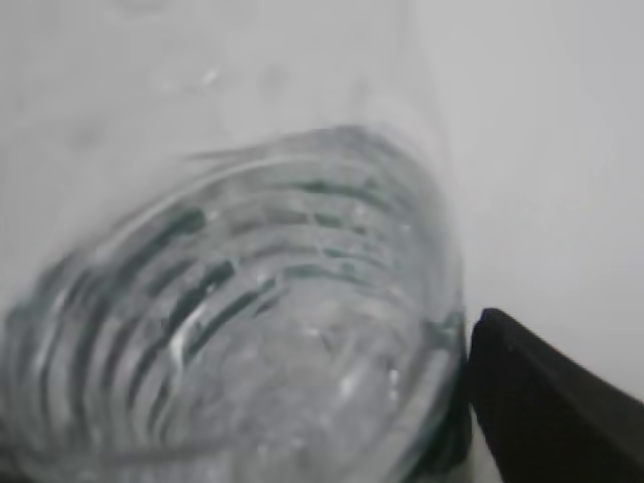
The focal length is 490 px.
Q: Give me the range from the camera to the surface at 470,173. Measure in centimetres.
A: Close to 20.4cm.
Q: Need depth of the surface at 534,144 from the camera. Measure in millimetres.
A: Roughly 207mm from the viewpoint.
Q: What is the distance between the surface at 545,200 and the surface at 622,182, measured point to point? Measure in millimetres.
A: Best guess: 28mm.
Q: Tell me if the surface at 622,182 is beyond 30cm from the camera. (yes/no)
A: no
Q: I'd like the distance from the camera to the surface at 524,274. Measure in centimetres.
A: That's 16.5cm.
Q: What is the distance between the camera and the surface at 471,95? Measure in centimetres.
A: 24.0cm or so.
